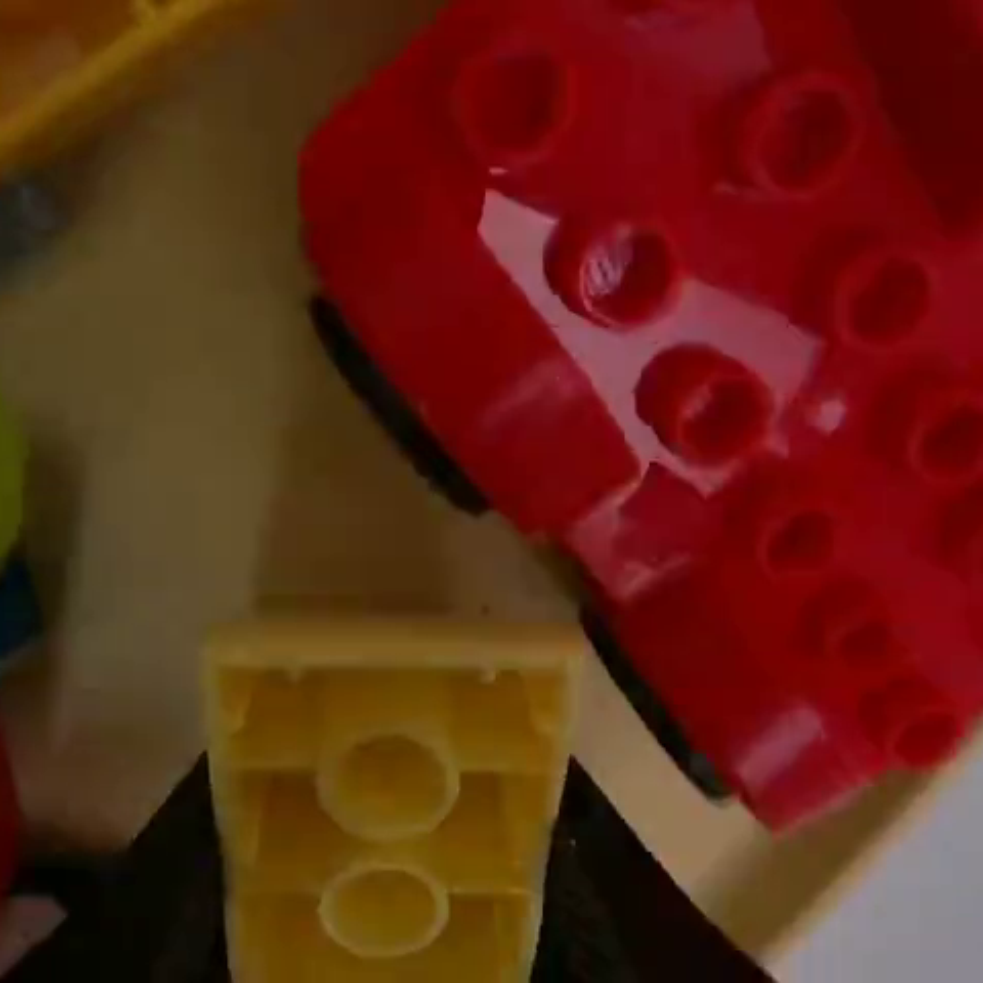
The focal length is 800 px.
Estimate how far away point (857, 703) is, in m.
0.082
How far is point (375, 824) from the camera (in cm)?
6.5
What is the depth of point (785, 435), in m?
0.070
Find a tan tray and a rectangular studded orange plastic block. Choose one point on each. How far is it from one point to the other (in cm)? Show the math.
Tan tray: at (220, 482), depth ≈ 9.6 cm
Rectangular studded orange plastic block: at (388, 752), depth ≈ 6.9 cm
Gap in the image plane ≈ 3.1 cm
Depth gap = 9.6 − 6.9 = 2.7 cm
Straight-line distance = √(gap in the image plane² + depth gap²) = √(3.1² + 2.7²) = 4.1 cm
